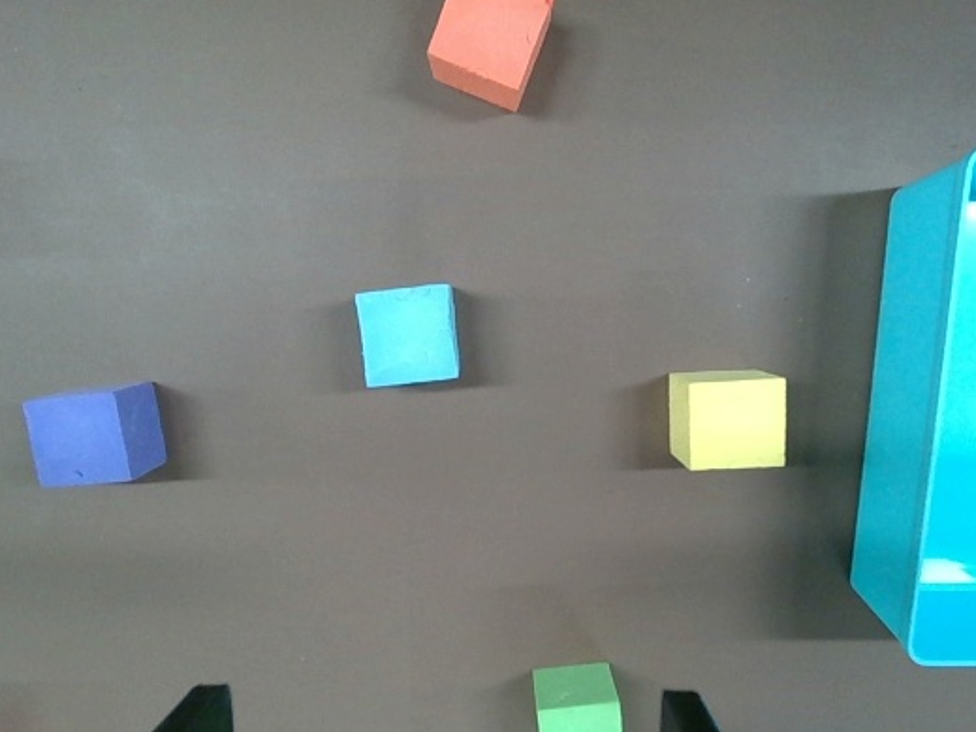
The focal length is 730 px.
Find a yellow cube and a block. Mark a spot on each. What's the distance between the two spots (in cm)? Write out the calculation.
Yellow cube: pixel (724, 414), depth ~ 48.2 cm
Block: pixel (93, 437), depth ~ 47.7 cm
Gap in the image plane ~ 41.8 cm
Depth gap = 48.2 - 47.7 = 0.5 cm
Distance = sqrt(gap in the image plane**2 + depth gap**2) = sqrt(41.8**2 + 0.5**2) = 41.8 cm
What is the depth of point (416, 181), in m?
0.508
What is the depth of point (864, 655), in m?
0.582
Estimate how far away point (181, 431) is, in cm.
54.1
